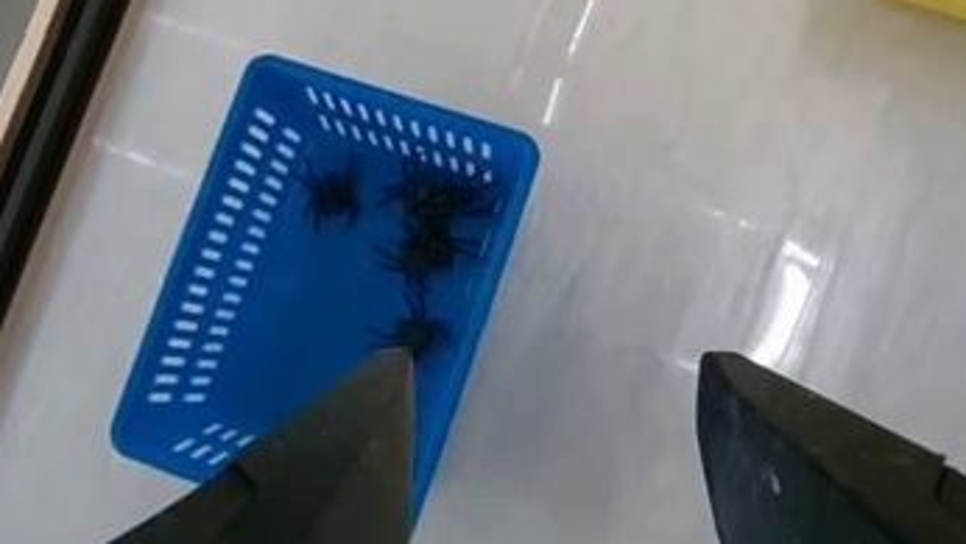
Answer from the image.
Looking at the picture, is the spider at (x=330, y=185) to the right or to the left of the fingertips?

left

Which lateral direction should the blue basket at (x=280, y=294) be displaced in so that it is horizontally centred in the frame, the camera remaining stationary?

right

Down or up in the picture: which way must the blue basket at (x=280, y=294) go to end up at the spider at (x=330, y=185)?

up

